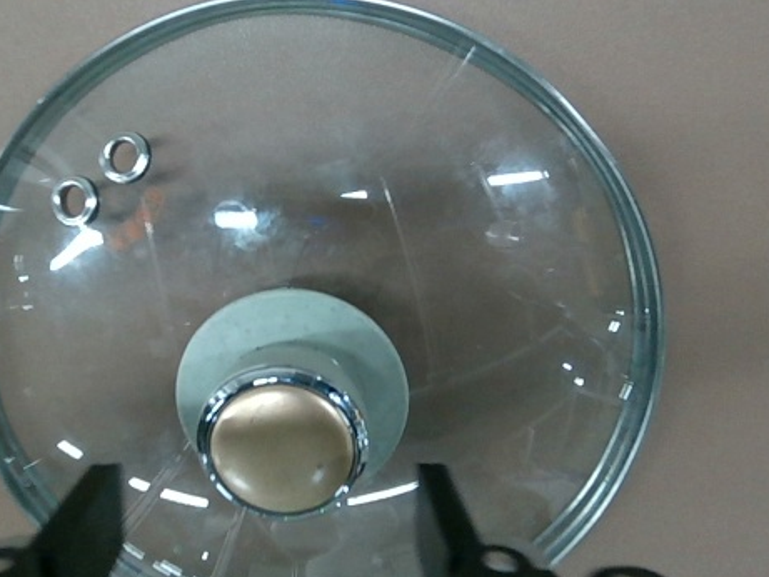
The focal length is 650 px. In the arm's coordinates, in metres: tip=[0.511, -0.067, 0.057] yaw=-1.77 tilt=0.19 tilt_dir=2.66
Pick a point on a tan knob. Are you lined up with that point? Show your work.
Tan knob: at (282, 446)
Going straight down, the gripper lands at: (271, 474)
Error right in the image ≈ 0.004 m
Error up in the image ≈ 0.008 m
Image right, in the arm's axes = (cos(yaw), sin(yaw)) = (cos(-1.77), sin(-1.77)) = (-0.198, -0.980)
Image up, in the arm's axes = (-sin(yaw), cos(yaw)) = (0.980, -0.198)
Move = error right * image right + error up * image up = 0.004 * (-0.198, -0.980) + 0.008 * (0.980, -0.198) = (0.007, -0.006) m
Target = tip + move = (0.511, -0.067) + (0.007, -0.006) = (0.518, -0.073) m
Distance to move = sqrt(0.007^2 + (-0.006)^2) = 0.009 m
Lined up (within 0.02 m)? 0.009 < 0.02, so yes
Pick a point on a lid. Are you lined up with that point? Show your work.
Lid: at (339, 159)
Going straight down, the gripper lands at: (271, 474)
Error right in the image ≈ 0.019 m
Error up in the image ≈ 0.074 m
Image right, in the arm's axes = (cos(yaw), sin(yaw)) = (cos(-1.77), sin(-1.77)) = (-0.198, -0.980)
Image up, in the arm's axes = (-sin(yaw), cos(yaw)) = (0.980, -0.198)
Move = error right * image right + error up * image up = 0.019 * (-0.198, -0.980) + 0.074 * (0.980, -0.198) = (0.069, -0.033) m
Target = tip + move = (0.511, -0.067) + (0.069, -0.033) = (0.580, -0.100) m
Distance to move = sqrt(0.069^2 + (-0.033)^2) = 0.076 m
Lined up (within 0.02 m)? 0.076 >= 0.02, so no
